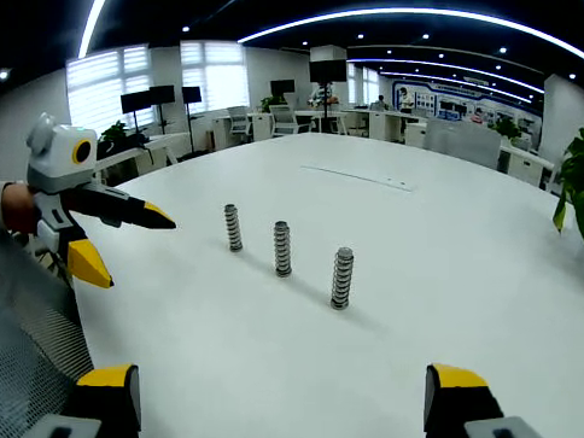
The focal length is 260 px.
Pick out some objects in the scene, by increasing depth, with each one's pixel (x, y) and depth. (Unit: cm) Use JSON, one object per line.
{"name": "metal spring", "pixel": [343, 264], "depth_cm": 20.4}
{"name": "metal spring", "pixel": [281, 229], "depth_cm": 24.4}
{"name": "metal spring", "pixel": [231, 211], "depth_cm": 28.9}
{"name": "gray office chair", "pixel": [469, 141], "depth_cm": 97.3}
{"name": "white desk", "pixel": [165, 142], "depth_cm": 196.4}
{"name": "black monitor", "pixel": [326, 71], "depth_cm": 289.2}
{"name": "black monitor", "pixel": [130, 103], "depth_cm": 306.9}
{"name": "black monitor", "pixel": [159, 94], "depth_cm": 340.2}
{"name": "gray office chair", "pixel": [285, 122], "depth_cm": 345.1}
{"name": "white desk", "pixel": [262, 123], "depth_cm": 359.2}
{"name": "green potted plant", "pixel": [268, 101], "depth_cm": 365.4}
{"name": "black monitor", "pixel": [190, 94], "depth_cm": 383.1}
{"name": "gray office chair", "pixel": [241, 126], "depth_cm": 395.7}
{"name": "white desk", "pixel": [384, 126], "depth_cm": 449.6}
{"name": "black monitor", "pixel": [279, 88], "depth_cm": 480.9}

